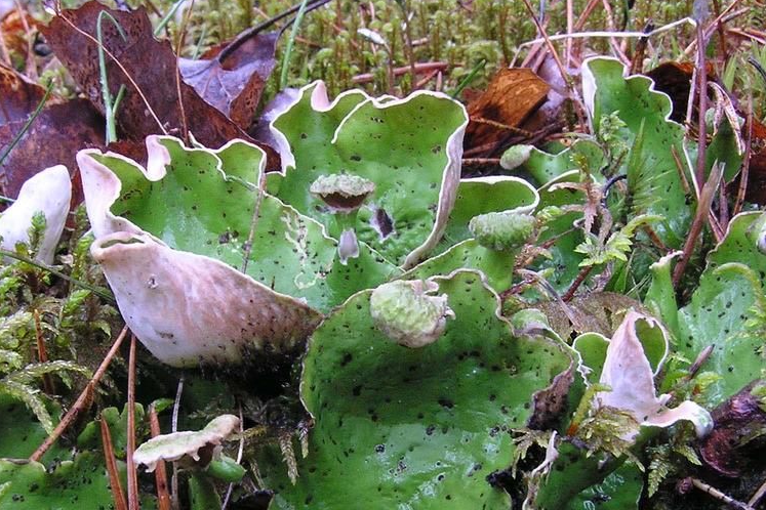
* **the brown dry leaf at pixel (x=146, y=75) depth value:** 19 centimeters
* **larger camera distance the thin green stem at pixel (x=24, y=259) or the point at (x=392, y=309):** the thin green stem at pixel (x=24, y=259)
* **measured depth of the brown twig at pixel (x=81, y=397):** 14 centimeters
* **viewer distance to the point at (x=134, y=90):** 19 centimeters
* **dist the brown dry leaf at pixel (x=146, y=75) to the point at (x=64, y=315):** 6 centimeters
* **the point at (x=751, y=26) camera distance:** 22 centimeters
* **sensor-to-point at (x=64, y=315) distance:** 15 centimeters
